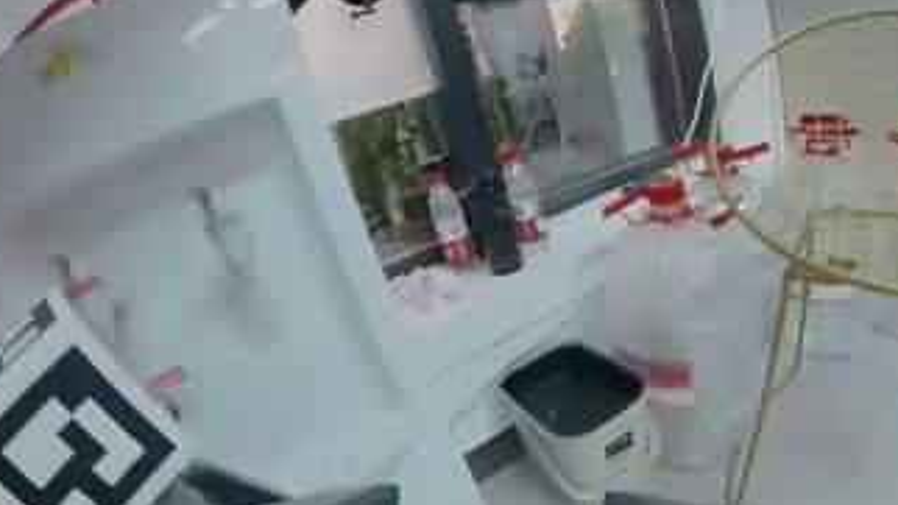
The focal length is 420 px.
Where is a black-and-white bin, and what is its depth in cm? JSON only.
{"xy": [578, 405], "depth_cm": 77.7}
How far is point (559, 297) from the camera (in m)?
0.859
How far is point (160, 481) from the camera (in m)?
0.120
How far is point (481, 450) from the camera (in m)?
0.849
